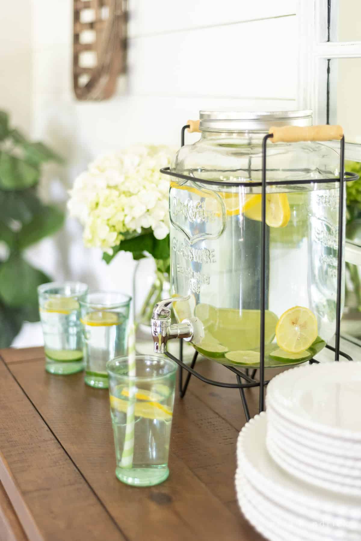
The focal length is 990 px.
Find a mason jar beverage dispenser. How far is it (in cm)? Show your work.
Position in the image: (238, 243)
Endpoints: (245, 366), (264, 113)
Size in the image = sqrt((264 - 245)^2 + (366 - 113)^2) = 254 px
Actual size: about 27.5 cm
Distance from the camera = focal length * actual size / size in the image = 990 * 27.5 / 254 = 107.2 cm
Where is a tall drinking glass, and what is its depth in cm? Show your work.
Position in the image: (142, 416)
Endpoints: (141, 355), (141, 486)
Size in the image = 486 - 355 = 131 px
Actual size: about 13.3 cm
Distance from the camera = focal length * actual size / size in the image = 990 * 13.3 / 131 = 100.5 cm
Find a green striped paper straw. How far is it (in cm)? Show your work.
Position in the image: (131, 403)
Endpoints: (128, 467), (133, 324)
Size in the image = sqrt((133 - 128)^2 + (467 - 324)^2) = 143 px
Actual size: about 14.5 cm
Distance from the camera = focal length * actual size / size in the image = 990 * 14.5 / 143 = 100.4 cm
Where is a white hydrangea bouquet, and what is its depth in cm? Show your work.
Position in the image: (126, 205)
Endpoints: (116, 153), (147, 317)
Size in the image = sqrt((147 - 116)^2 + (317 - 153)^2) = 167 px
Actual size: about 21.9 cm
Distance from the camera = focal length * actual size / size in the image = 990 * 21.9 / 167 = 129.8 cm
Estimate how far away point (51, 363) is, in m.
1.351
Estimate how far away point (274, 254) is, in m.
1.065
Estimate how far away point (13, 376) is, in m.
1.325
